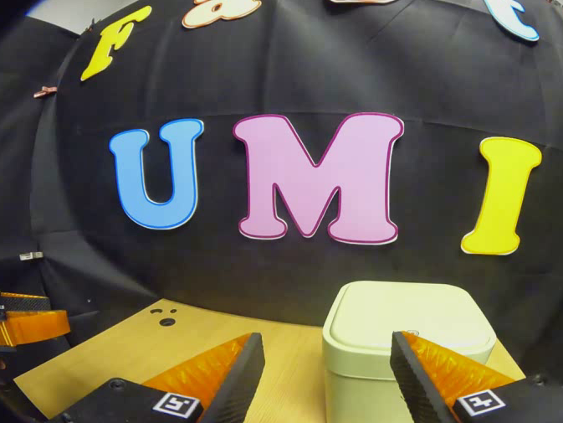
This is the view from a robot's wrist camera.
Input: Give me the range from the camera to the spot at pixel <188, 294>. I need it in cm. Tell me briefly.
Output: 77.4cm.
Input: How distant is the black cloth wall seen at <333, 282> from the bin seen at <371, 395>, in cm? Answer in a sentence.
Output: It's about 38.9cm.
Input: Would you say the black cloth wall seen at <333, 282> or the spot at pixel <264, 381> is farther from the camera? Answer in a sentence.
Output: The black cloth wall seen at <333, 282> is the more distant one.
Input: Checking: how far is the bin seen at <371, 395> from my camera right now, in cm? Tell me briefly.
Output: Roughly 21.5cm.
Input: Range to the spot at pixel <473, 140>, in cm? Answer in a sentence.
Output: It's 41.0cm away.
Input: Estimate depth: the spot at pixel <203, 188>. I need it in cm. Answer in a sentence.
Output: I'd estimate 60.7cm.
Input: How far away does the spot at pixel <359, 116> sit from the point where this was shot, in cm? Answer in a sentence.
Output: It's about 47.2cm away.
Input: What is the depth value of the spot at pixel <338, 101>, in cm? Answer in a sentence.
Output: That's 47.9cm.
